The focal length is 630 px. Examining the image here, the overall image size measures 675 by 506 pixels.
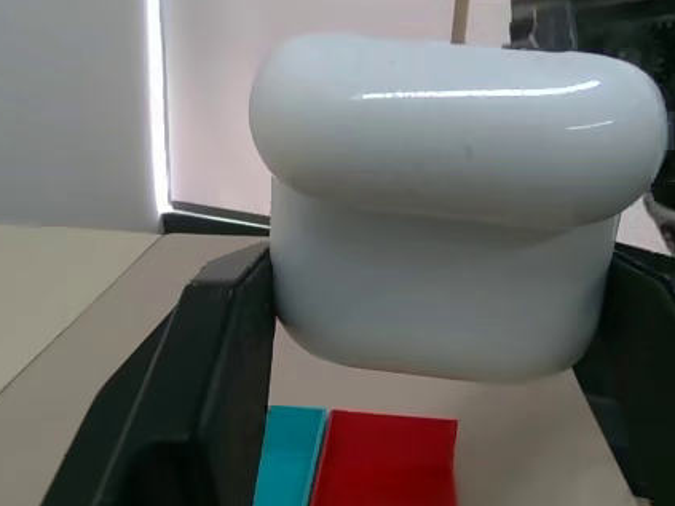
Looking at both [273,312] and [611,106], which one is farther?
[273,312]

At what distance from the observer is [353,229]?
0.278 feet

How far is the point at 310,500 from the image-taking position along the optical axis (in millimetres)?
327

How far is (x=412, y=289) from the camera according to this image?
88mm

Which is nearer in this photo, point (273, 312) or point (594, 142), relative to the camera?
point (594, 142)

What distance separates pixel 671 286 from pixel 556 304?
1.5 centimetres

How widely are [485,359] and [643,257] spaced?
26mm

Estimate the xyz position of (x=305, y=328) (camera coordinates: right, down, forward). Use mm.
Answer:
(-5, 11, 93)

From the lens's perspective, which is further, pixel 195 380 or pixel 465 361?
pixel 465 361

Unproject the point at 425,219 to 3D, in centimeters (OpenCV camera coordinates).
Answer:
(1.2, -0.4, 8.2)

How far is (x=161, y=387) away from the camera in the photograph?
2.61 inches

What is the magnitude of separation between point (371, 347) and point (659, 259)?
43 mm

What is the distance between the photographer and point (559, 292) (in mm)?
84

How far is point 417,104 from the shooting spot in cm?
7.3

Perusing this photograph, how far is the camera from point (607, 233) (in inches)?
3.22

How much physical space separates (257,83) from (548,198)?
0.039 m

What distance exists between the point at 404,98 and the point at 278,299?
0.037 meters

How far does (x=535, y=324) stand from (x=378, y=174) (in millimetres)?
32

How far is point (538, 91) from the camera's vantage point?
0.234 feet

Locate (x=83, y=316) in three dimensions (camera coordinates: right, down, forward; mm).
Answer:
(-229, 58, 582)

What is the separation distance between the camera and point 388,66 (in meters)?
0.076
